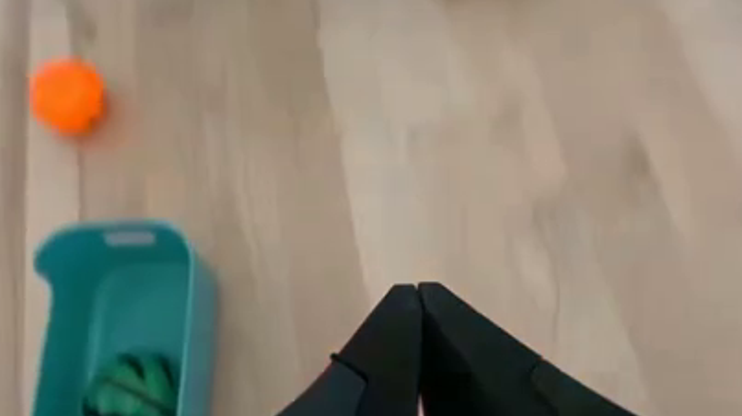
If the orange ball were pushed farther away from the gripper in the camera view, which side of the gripper would it end up on, right or left? Answer: left
Which border of the frame, left or right, lies nearest the orange ball? Answer: left
Which direction, left or right, would a camera pan that heads away from the teal tub at (126,275)? Answer: right
To drag the teal tub at (126,275) away from the centre of the photo, which way should it be pulled, right or left? Answer: left
